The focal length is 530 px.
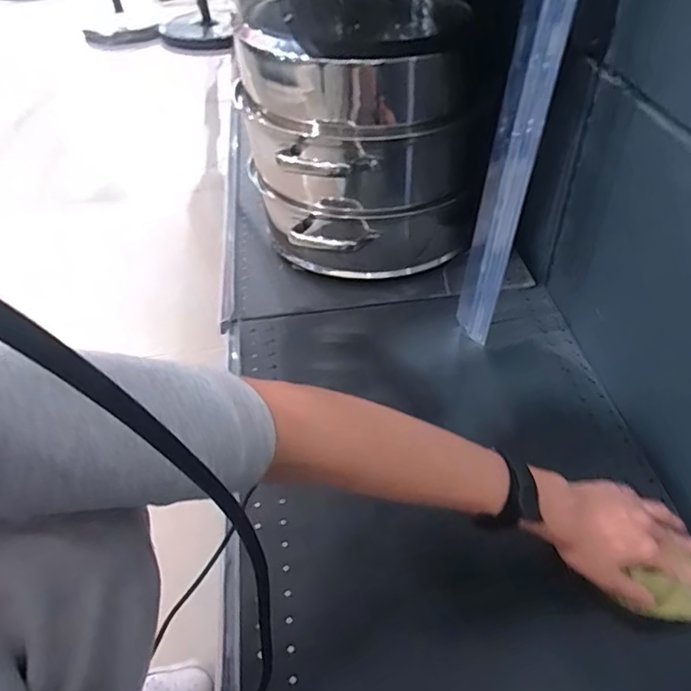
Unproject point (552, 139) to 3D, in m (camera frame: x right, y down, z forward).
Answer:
(0.279, -0.264, 0.720)

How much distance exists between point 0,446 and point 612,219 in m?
0.647

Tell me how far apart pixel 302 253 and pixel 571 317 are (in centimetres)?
41.5

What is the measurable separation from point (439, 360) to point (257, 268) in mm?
345

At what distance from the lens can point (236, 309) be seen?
2.621 feet

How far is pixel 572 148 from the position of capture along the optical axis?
27.27 inches

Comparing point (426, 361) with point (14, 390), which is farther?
point (426, 361)

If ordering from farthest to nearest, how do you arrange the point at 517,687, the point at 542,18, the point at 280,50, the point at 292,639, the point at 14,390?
the point at 280,50 > the point at 542,18 > the point at 292,639 > the point at 517,687 > the point at 14,390

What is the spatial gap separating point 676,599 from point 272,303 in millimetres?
626

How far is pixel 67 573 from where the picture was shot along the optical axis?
239 mm

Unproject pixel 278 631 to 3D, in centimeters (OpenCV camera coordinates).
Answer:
(-5.8, 25.5, 44.2)

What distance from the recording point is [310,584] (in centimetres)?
47.6

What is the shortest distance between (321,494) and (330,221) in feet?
1.330

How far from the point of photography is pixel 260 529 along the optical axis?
52.4 cm

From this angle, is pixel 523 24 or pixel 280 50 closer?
pixel 523 24

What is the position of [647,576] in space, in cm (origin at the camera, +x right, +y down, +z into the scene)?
(27.4, 20.8, 41.7)

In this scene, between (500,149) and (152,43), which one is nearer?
(500,149)

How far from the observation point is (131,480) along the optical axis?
0.782 ft

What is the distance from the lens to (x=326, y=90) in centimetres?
83.9

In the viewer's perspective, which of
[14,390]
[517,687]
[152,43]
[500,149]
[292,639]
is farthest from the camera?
[152,43]

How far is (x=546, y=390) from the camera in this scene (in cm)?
63.3

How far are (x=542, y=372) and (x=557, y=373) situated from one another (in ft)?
0.064

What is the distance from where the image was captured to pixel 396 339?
0.737 metres
